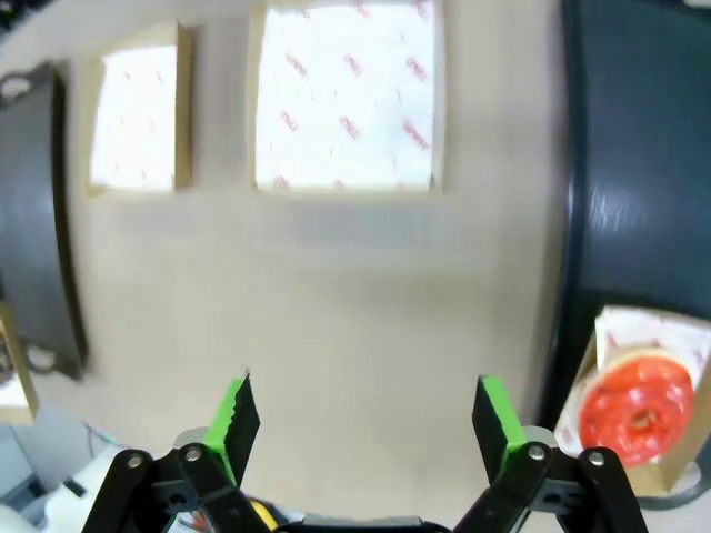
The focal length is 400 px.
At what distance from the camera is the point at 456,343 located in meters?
0.283

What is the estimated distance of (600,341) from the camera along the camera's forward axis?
20.8 cm

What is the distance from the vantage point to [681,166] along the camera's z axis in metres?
0.199

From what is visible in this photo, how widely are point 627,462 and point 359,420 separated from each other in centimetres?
21.9

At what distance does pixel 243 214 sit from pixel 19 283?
0.436 metres

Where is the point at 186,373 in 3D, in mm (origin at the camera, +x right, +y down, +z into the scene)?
(-170, 97, 371)

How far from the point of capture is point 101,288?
1.257 feet

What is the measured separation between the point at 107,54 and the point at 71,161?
12.9 cm

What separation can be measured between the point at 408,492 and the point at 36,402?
0.399 m

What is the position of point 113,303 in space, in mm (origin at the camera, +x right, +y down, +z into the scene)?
(-263, 30, 382)

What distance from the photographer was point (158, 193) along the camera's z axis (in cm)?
32.7

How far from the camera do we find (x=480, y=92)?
0.769ft

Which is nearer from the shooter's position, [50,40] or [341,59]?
[341,59]

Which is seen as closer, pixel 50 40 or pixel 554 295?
pixel 554 295

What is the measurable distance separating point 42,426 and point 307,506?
3.397ft

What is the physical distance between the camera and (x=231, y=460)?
0.329 ft

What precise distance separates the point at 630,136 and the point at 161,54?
37.4 cm

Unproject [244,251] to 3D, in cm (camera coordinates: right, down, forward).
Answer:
(-8.9, -2.0, 31.5)

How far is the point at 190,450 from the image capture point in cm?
9.1

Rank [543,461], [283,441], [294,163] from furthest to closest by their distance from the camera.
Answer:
1. [283,441]
2. [294,163]
3. [543,461]

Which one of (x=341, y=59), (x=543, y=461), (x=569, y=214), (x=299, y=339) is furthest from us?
(x=299, y=339)

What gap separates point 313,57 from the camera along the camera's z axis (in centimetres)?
25.7
